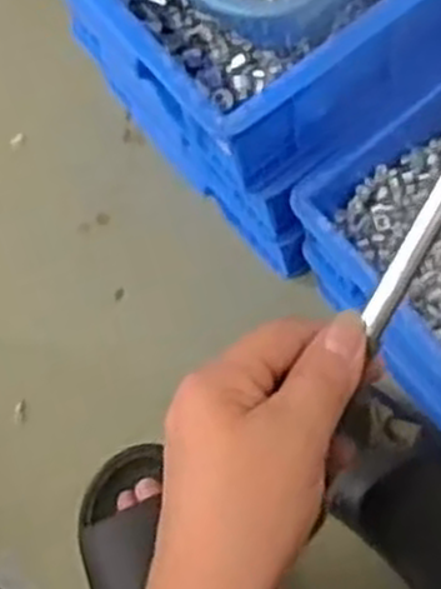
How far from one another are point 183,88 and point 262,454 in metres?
0.363

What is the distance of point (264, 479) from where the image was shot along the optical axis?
1.107 feet

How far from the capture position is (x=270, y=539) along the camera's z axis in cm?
33.1

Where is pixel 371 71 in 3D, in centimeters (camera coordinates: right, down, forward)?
(11.4, -16.8, 74.2)

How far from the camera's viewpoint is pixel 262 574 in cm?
33.0

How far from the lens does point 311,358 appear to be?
37.3cm

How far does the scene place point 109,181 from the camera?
3.220ft

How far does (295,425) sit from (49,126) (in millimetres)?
731

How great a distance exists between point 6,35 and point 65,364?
14.02 inches

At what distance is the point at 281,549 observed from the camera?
33.3cm

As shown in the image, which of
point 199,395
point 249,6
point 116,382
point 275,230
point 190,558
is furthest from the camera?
point 116,382

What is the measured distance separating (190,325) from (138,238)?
9.8 centimetres

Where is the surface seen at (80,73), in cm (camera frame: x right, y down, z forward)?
(-13.9, -22.3, 102.4)

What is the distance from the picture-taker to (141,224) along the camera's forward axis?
96.7 centimetres

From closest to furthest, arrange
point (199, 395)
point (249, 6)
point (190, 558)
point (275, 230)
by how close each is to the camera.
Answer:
1. point (190, 558)
2. point (199, 395)
3. point (249, 6)
4. point (275, 230)

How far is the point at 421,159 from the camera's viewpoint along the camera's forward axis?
78.3 cm

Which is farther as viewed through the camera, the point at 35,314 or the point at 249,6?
the point at 35,314

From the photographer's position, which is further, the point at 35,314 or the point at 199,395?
the point at 35,314

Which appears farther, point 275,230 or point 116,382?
point 116,382

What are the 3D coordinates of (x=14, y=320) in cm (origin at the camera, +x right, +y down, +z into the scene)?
(-19.0, 2.4, 95.9)

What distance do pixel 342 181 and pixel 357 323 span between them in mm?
391

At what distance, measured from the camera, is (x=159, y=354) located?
94.4 cm

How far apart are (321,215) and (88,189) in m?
0.329
